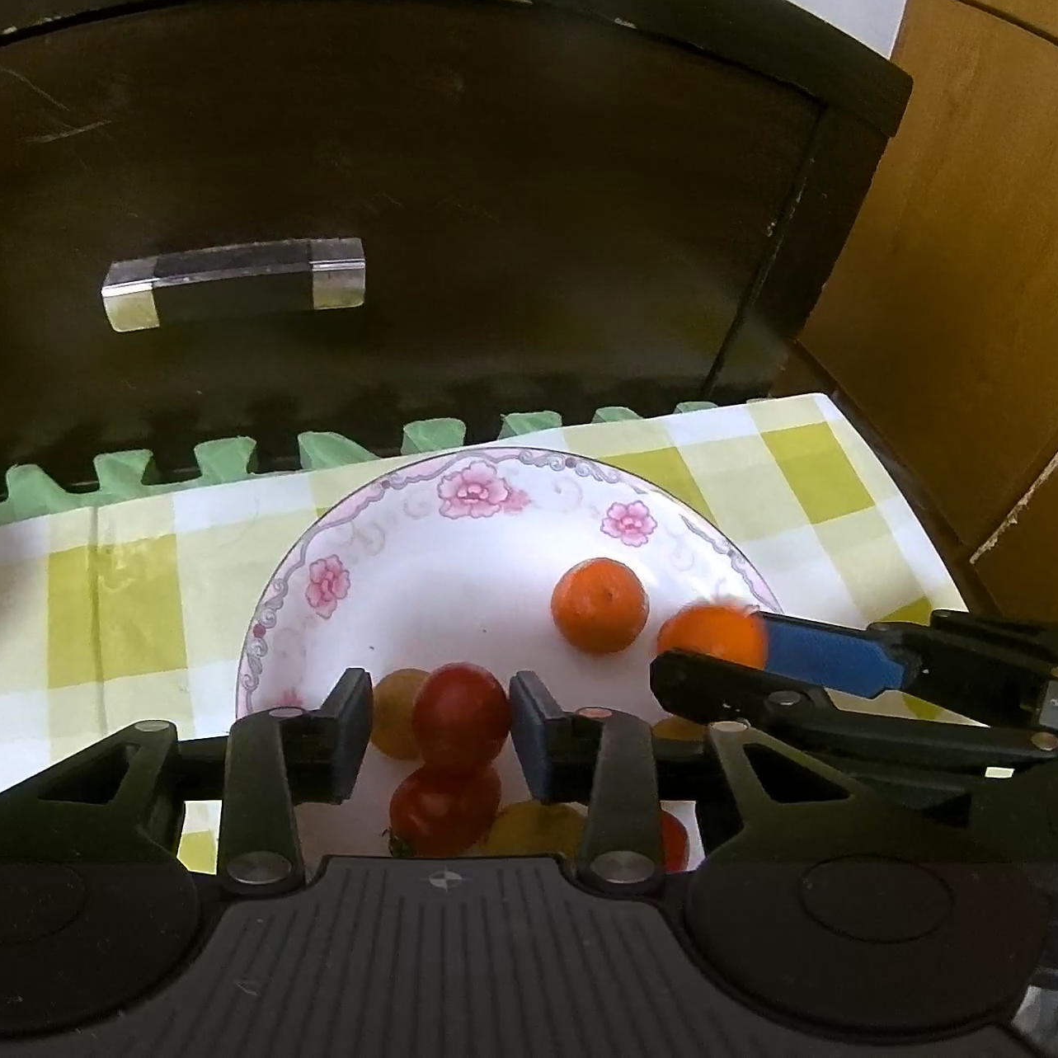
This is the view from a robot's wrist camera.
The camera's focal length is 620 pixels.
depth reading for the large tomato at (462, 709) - 14.7 cm.
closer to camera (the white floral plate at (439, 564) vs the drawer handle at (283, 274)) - The drawer handle.
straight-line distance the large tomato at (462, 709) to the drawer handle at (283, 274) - 14.7 cm.
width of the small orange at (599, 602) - 3.2 cm.
